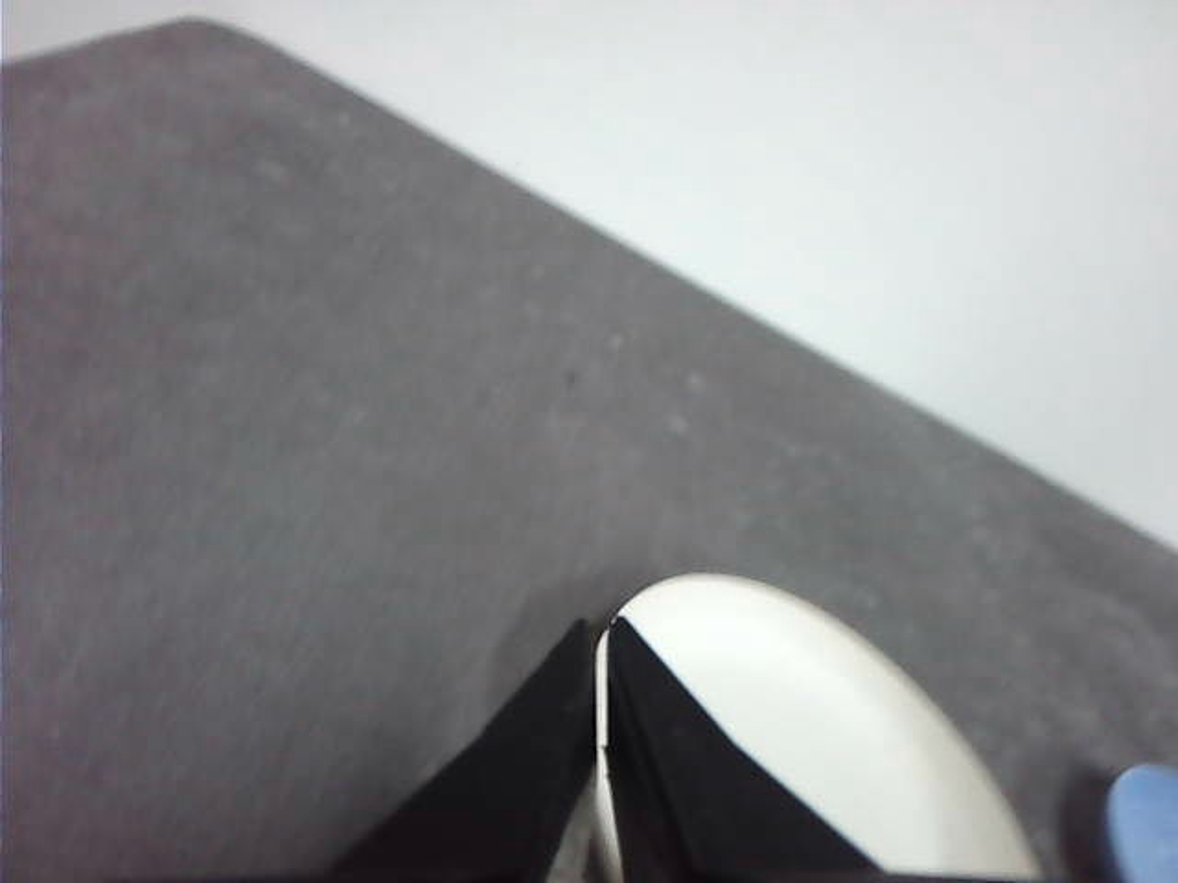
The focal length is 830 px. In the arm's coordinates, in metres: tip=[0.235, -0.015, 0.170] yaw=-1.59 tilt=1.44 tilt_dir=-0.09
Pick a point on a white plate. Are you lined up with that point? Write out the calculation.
White plate: pixel (810, 720)
Going straight down, the gripper lands: below the picture
Offset right in the picture ≈ 0.171 m
Offset up in the picture ≈ 0.166 m
Picture right, in the arm's axes = (cos(yaw), sin(yaw)) = (cos(-1.59), sin(-1.59)) = (-0.019, -1.000)
Picture up, in the arm's axes = (-sin(yaw), cos(yaw)) = (1.000, -0.019)
Move = offset right * picture right + offset up * picture up = 0.171 * (-0.019, -1.000) + 0.166 * (1.000, -0.019) = (0.163, -0.174) m
New position = tip + move = (0.235, -0.015) + (0.163, -0.174) = (0.398, -0.189) m
Distance to move = sqrt(0.163^2 + (-0.174)^2) = 0.238 m
Lined up (within 0.02 m)? 0.238 >= 0.02, so no
